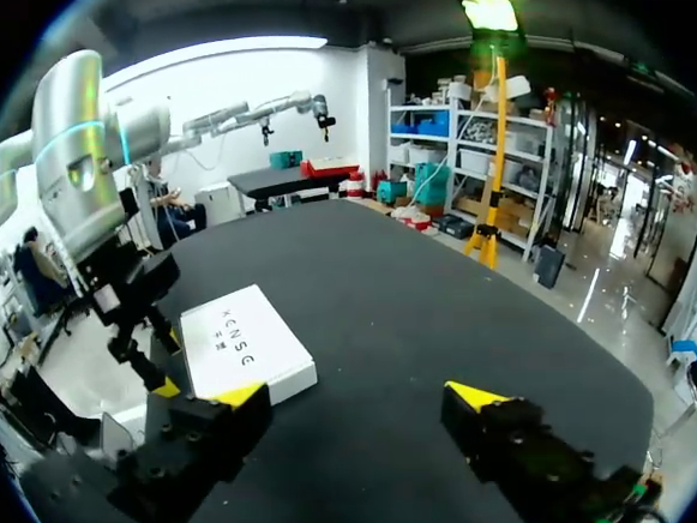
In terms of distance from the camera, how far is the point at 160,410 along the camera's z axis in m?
0.219

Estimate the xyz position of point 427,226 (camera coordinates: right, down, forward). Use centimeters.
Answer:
(86.7, -40.2, 266.4)

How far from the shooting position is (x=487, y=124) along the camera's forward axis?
2.092 m

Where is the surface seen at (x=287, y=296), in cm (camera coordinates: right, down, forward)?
(-11.1, 6.3, 44.1)

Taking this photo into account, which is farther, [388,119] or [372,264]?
[388,119]

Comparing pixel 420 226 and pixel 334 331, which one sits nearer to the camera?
pixel 334 331

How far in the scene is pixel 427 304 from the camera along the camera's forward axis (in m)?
0.411

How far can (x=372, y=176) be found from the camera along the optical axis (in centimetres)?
366.9

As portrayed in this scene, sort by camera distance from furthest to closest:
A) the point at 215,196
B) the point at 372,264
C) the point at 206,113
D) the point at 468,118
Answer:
the point at 215,196 → the point at 468,118 → the point at 206,113 → the point at 372,264

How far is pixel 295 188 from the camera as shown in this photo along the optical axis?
4.969 ft

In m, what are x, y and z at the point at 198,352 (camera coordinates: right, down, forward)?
(-0.195, 0.111, 0.267)

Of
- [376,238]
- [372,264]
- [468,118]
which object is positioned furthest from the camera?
[468,118]

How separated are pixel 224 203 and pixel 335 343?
2825mm

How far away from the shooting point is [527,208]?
201.4cm

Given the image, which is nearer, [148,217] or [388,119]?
[148,217]

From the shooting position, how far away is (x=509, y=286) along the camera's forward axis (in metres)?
0.449

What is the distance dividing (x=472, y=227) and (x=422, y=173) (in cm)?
81.3

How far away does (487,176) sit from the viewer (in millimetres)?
2063

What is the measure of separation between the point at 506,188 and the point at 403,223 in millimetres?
2210

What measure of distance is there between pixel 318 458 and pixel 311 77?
3.829 meters

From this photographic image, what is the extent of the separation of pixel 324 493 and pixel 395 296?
33.1cm

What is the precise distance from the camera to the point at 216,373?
24.1cm

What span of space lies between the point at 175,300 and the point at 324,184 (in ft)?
4.317
